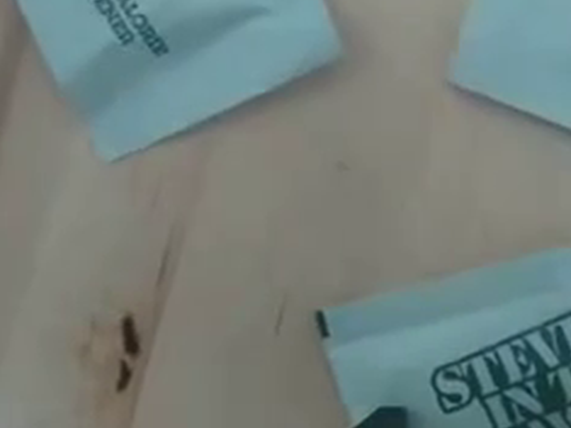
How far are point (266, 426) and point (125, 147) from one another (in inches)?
1.64

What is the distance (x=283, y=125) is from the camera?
0.346 feet

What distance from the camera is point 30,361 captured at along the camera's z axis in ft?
0.366

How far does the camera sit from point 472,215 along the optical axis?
0.341ft

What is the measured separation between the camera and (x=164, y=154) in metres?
0.108

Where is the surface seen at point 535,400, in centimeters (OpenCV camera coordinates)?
(3.5, 2.6, 10.5)

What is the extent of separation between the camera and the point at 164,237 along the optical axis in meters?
0.108

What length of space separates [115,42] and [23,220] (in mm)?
26

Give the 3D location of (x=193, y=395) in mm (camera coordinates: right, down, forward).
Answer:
(-12, 25, 110)

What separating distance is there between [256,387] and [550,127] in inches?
2.09

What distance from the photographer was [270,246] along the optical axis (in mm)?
107

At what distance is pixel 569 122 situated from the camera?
0.102m

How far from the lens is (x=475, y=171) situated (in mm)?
103

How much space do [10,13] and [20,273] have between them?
0.033m

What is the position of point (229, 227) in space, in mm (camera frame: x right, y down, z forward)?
(-7, 2, 107)

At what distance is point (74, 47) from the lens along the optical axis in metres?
0.107

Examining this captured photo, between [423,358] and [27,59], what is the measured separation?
0.209 ft
